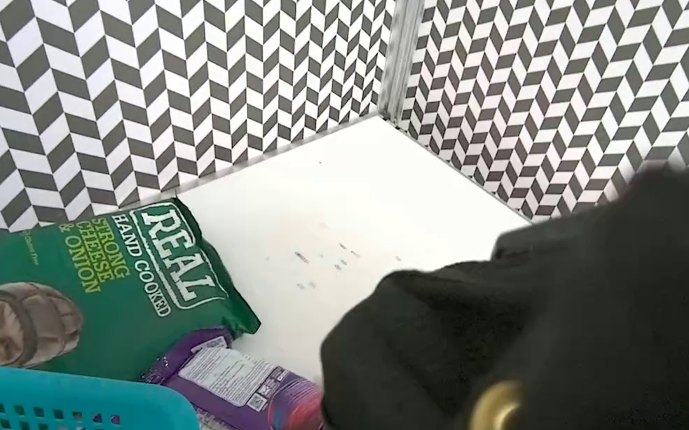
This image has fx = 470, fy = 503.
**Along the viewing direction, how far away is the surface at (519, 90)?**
Around 680 mm.

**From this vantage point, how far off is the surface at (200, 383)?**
Around 400 mm.

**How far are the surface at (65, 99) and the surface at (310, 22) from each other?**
Around 301 mm.

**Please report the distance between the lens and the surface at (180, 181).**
Around 634 mm.

